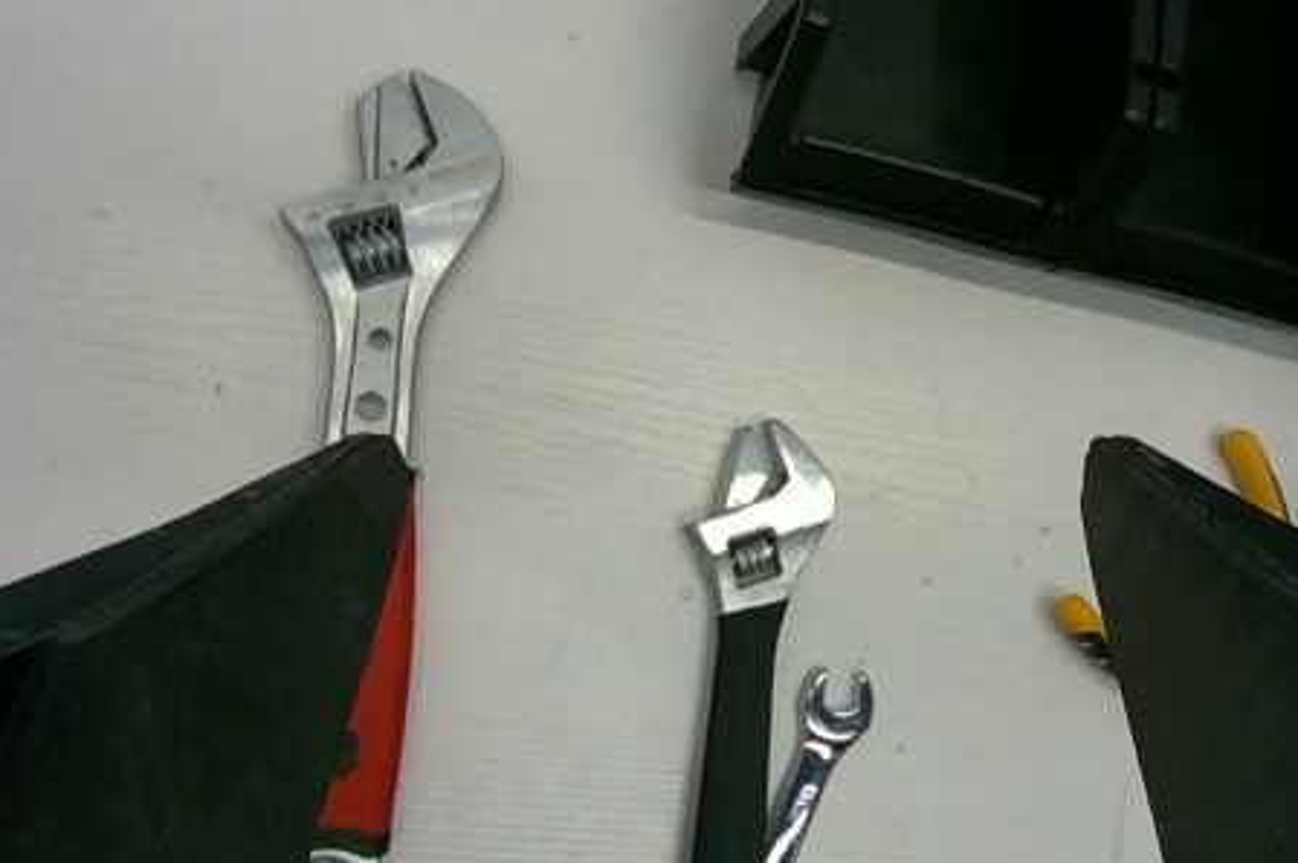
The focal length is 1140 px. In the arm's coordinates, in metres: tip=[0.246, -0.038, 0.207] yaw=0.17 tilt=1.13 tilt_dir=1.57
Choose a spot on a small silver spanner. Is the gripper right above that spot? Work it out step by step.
Small silver spanner: at (830, 731)
Spot straight below the gripper: (533, 530)
Error right in the image ≈ 0.098 m
Error up in the image ≈ -0.062 m
Image right, in the arm's axes = (cos(yaw), sin(yaw)) = (cos(0.17), sin(0.17)) = (0.986, 0.169)
Image up, in the arm's axes = (-sin(yaw), cos(yaw)) = (-0.169, 0.986)
Move = error right × image right + error up × image up = 0.098 × (0.986, 0.169) + (-0.062) × (-0.169, 0.986) = (0.107, -0.045) m
Target = tip + move = (0.246, -0.038) + (0.107, -0.045) = (0.353, -0.083) m
Distance to move = √(0.107² + (-0.045)²) = 0.116 m
Lined up (within 0.02 m)? 0.116 ≥ 0.02, so no
